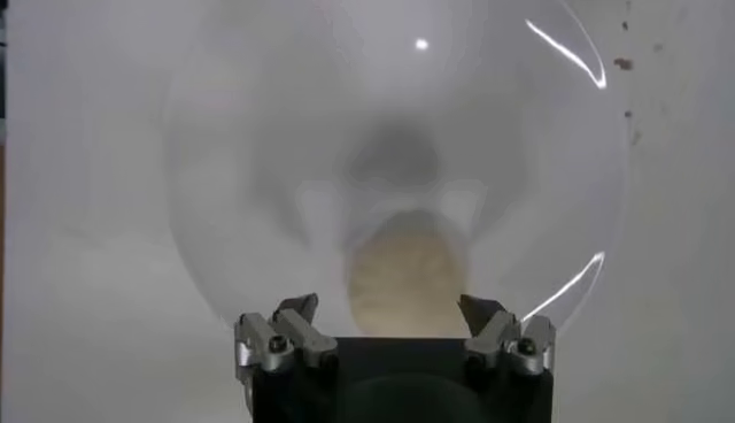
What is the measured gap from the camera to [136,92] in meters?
0.256

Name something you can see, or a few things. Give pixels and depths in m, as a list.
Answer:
- baozi (404, 276): 0.270 m

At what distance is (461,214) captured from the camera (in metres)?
0.274

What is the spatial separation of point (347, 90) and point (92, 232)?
0.661 feet

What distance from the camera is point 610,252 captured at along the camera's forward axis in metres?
0.276

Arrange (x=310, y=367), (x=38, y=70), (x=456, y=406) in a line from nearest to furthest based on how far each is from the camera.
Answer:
(x=456, y=406), (x=310, y=367), (x=38, y=70)

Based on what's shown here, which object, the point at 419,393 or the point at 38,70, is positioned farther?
the point at 38,70

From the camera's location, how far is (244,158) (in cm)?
25.9

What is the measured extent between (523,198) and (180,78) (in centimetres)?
25.6

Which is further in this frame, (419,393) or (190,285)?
(190,285)

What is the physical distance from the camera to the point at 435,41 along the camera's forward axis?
0.263m

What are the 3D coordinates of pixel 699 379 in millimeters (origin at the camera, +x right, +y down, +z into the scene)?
(259, 131, 295)

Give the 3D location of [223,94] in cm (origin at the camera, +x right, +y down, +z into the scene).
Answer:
(-10.0, -8.0, 25.3)

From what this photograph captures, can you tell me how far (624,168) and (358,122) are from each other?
0.646 ft

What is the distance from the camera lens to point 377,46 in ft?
0.857

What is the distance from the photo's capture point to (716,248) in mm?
292

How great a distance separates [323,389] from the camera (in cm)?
13.0

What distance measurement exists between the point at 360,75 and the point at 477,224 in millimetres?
135
